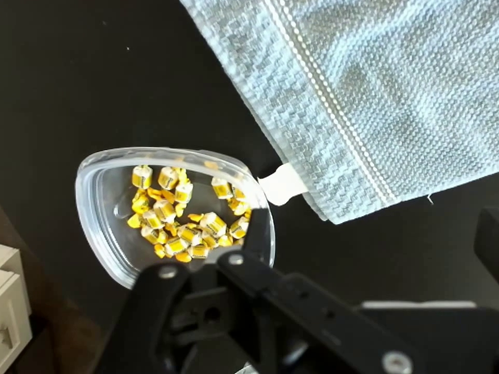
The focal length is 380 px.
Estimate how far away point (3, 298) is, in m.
1.467
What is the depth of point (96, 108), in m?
0.340
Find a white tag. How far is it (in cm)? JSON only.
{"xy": [283, 186], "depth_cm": 36.1}
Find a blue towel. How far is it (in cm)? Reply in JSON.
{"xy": [410, 95], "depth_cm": 29.6}
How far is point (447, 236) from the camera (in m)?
0.379
